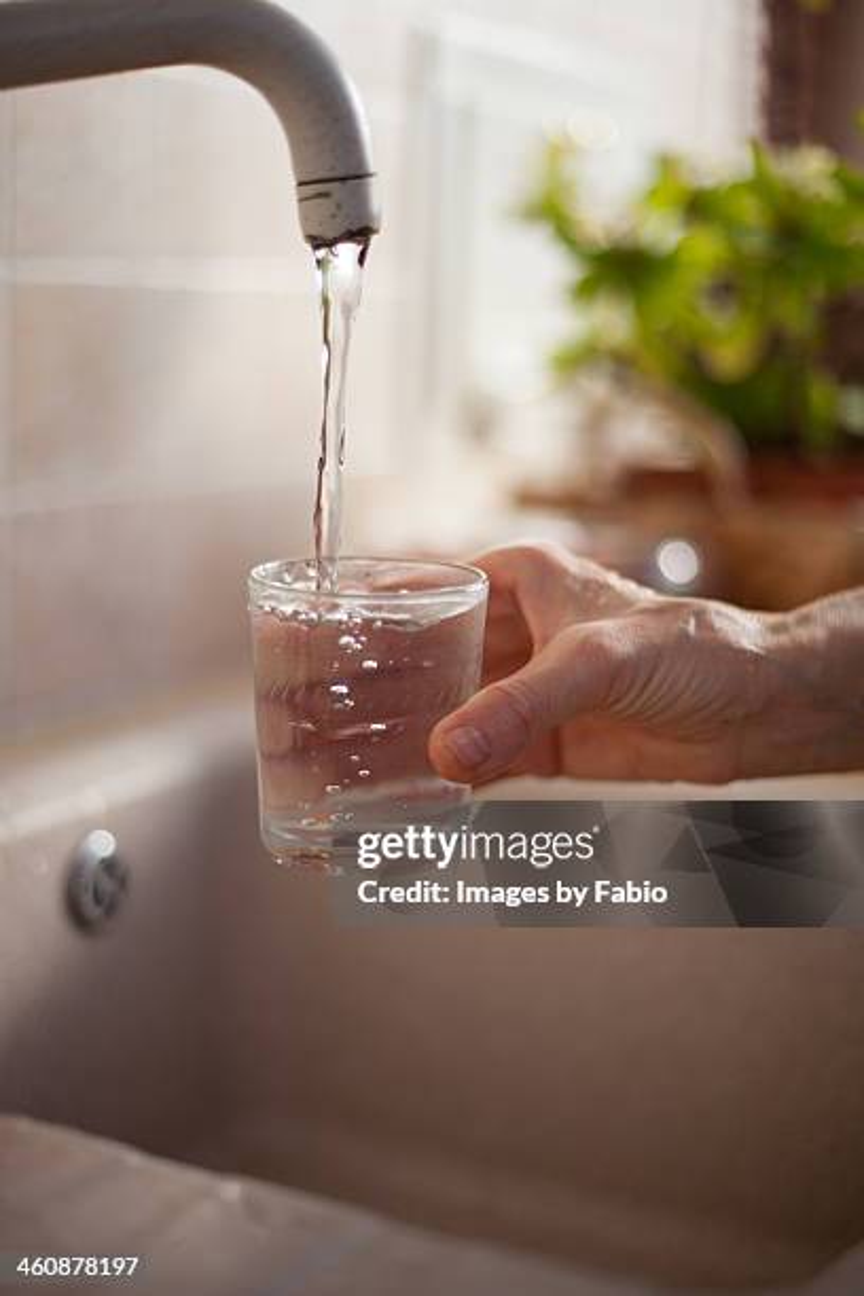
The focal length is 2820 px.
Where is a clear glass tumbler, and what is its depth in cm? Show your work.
Position in the image: (358, 695)
Endpoints: (312, 858), (397, 560)
Apparent span = √((397 - 312)² + (858 - 560)²) = 310 px
Physical span ≈ 9.2 cm
Depth = focal length × physical span / apparent span = 2820 × 9.2 / 310 = 83.7 cm
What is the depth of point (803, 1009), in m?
0.854
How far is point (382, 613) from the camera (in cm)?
82.6
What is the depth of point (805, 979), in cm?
85.7
